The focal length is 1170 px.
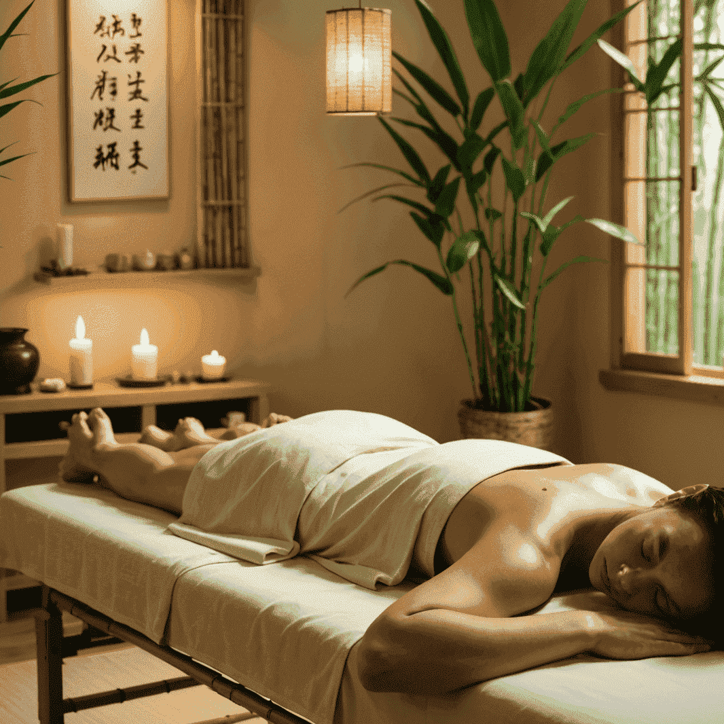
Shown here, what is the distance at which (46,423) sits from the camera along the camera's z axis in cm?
402

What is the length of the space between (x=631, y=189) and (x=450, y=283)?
0.82 meters

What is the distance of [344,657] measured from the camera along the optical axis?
1760 millimetres

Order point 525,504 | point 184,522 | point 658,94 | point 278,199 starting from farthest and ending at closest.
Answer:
point 278,199 > point 658,94 > point 184,522 > point 525,504

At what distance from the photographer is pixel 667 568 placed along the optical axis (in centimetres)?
171

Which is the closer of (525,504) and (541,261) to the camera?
(525,504)

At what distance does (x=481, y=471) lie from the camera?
2084mm

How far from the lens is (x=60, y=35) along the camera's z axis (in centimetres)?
399

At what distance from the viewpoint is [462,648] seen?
5.13 ft

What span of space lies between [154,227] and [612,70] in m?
1.78

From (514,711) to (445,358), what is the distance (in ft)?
10.9

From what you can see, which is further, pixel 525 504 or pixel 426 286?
pixel 426 286

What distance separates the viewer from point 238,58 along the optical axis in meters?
4.23

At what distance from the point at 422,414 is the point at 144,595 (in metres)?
2.65

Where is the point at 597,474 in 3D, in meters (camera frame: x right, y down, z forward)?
(0.44, 0.21, 2.18)

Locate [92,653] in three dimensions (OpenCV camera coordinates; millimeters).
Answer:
(-790, 854, 3527)

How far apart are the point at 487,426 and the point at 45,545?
179 cm

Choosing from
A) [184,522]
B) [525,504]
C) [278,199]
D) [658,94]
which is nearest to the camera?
[525,504]

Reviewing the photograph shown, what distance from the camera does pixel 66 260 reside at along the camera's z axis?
13.0ft

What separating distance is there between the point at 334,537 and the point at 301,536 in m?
0.09

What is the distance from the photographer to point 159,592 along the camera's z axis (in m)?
2.17

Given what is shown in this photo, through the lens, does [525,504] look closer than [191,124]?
Yes

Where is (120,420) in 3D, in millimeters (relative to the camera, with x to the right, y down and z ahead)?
(-819, 198, 4026)
